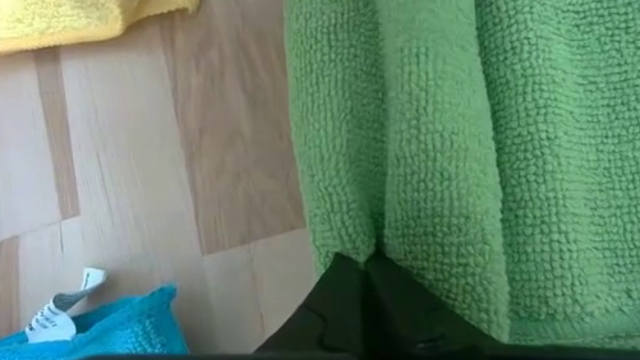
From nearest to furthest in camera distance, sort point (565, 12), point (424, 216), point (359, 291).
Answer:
point (359, 291), point (424, 216), point (565, 12)

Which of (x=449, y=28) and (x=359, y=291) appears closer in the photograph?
(x=359, y=291)

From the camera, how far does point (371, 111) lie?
114 mm

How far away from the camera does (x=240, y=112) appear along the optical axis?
0.395 feet

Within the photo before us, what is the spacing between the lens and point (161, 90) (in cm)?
12.7

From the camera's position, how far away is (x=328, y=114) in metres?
0.11

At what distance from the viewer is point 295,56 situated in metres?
0.12

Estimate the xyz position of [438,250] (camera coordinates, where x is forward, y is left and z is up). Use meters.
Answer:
(0.100, -0.028, -0.017)

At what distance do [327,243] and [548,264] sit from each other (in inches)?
2.29

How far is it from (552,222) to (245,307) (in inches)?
3.33

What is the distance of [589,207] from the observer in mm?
113

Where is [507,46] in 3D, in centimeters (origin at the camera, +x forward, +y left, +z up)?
(11.8, -5.2, 3.7)

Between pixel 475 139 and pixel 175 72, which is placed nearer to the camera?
pixel 475 139

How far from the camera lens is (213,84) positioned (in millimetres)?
124

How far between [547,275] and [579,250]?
1.1cm

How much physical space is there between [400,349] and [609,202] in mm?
86

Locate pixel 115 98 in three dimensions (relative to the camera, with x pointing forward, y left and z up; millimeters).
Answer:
(131, 65, 26)

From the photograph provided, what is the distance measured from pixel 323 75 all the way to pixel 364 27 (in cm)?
1.9

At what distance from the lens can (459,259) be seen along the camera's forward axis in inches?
3.88

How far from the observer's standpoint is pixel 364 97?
11.5cm

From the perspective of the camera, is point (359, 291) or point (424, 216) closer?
point (359, 291)

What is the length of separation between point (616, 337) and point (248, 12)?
5.31 inches

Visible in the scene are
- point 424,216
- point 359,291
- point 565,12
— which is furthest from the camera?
point 565,12
